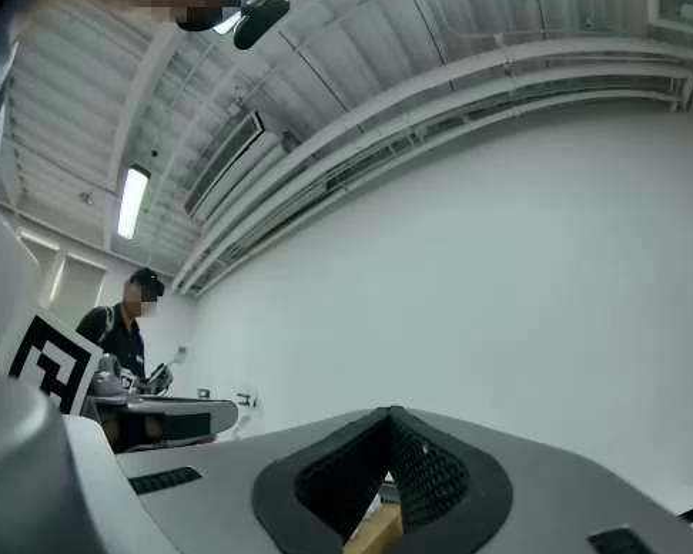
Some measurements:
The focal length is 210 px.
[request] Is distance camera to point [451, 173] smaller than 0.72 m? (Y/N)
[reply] N.
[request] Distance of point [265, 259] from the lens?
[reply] Approximately 2.10 m.
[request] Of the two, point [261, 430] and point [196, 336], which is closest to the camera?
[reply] Point [261, 430].
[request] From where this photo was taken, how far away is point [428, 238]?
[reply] Approximately 1.09 m.
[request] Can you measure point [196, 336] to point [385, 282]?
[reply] Approximately 2.97 m.
